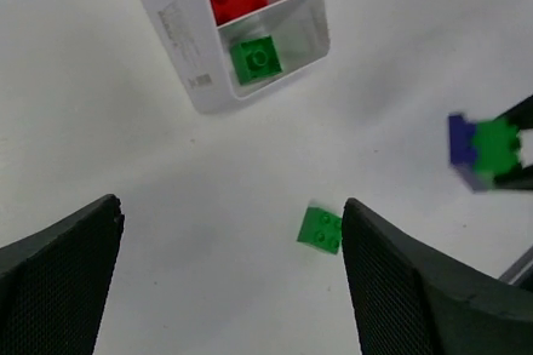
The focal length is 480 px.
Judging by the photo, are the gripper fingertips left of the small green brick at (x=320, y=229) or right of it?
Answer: left
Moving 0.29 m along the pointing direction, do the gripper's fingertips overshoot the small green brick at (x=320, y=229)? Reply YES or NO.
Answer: YES
